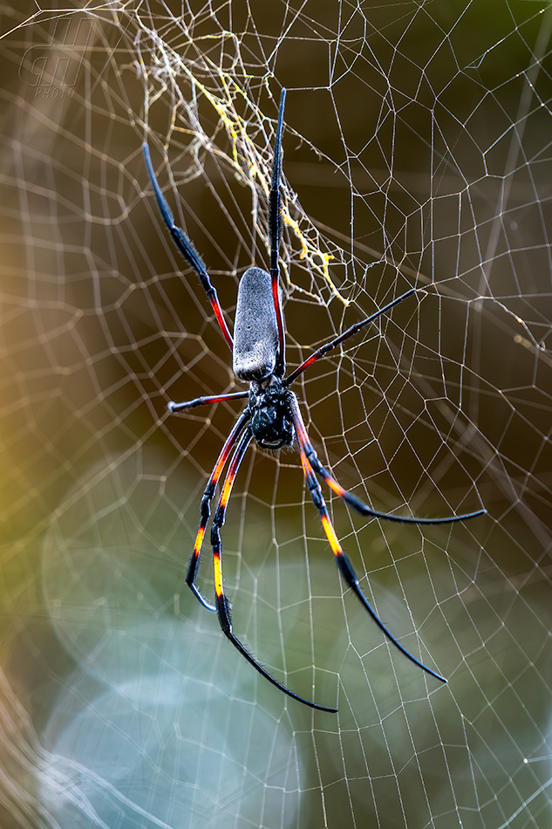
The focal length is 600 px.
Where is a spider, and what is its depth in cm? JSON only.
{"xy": [269, 412], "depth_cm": 12.3}
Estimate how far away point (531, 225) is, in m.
0.167
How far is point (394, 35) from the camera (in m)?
0.136
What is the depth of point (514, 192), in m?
0.160
